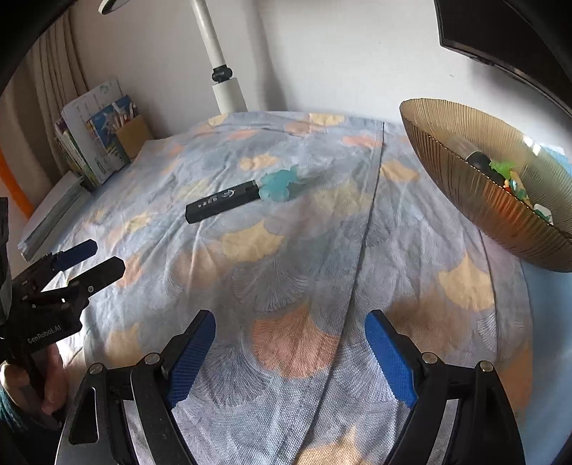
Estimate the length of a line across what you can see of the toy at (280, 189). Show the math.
Real size: about 3.0 cm
Opposite edges: (275, 171), (284, 201)
Size in the image = sqrt((284 - 275)^2 + (201 - 171)^2) = 31 px
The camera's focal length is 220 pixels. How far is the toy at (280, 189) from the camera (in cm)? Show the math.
Distance = focal length * real size / size in the image = 220 * 3.0 / 31 = 21.3 cm
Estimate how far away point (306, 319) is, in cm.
12.8
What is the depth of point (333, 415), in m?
0.090
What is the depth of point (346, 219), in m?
0.174
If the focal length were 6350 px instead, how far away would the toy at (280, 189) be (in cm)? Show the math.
Distance = focal length * real size / size in the image = 6350 * 3.0 / 31 = 614.5 cm
